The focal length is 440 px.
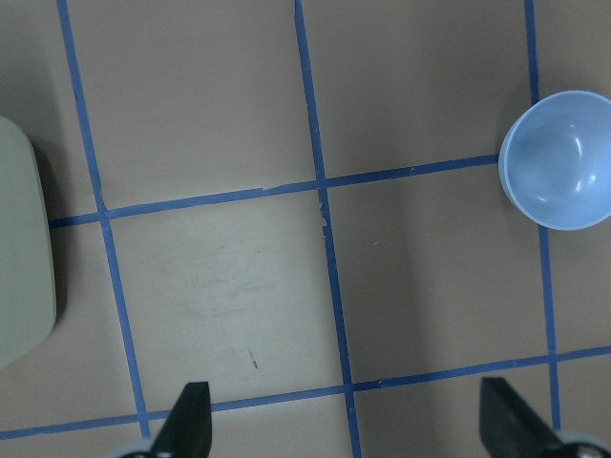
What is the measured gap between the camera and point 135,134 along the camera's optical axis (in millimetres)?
474

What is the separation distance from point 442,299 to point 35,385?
477mm

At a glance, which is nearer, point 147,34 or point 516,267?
point 147,34

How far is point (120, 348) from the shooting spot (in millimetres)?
504

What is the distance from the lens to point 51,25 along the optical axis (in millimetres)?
457

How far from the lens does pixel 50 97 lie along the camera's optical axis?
1.531 feet

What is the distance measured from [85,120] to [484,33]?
433 millimetres

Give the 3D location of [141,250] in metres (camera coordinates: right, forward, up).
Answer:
(-0.184, 0.490, -0.022)

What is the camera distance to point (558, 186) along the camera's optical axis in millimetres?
489

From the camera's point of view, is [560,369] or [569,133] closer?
[569,133]

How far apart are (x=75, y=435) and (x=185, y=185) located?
323 mm

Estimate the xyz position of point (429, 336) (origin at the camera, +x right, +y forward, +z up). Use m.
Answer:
(0.140, 0.510, -0.122)

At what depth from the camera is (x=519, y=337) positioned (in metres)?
0.513

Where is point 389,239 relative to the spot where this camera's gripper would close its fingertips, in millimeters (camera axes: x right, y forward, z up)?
(78, 335, 47)

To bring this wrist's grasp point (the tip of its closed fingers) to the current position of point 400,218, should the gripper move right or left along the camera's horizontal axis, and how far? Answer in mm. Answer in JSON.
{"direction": "right", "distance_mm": 90}

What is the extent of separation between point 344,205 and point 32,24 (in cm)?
37.6

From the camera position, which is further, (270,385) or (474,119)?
(270,385)

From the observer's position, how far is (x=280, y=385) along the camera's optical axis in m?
0.514

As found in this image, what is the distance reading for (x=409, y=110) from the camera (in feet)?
1.564

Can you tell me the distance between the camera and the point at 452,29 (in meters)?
0.466

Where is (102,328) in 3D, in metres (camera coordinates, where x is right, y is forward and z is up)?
(-0.232, 0.501, -0.111)

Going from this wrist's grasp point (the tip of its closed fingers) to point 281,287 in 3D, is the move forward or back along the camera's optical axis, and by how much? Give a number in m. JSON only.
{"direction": "forward", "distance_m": 0.339}

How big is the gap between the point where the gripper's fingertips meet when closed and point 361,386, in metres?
0.381

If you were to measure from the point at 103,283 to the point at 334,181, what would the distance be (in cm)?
28.1

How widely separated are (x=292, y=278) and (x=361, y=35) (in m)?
0.271
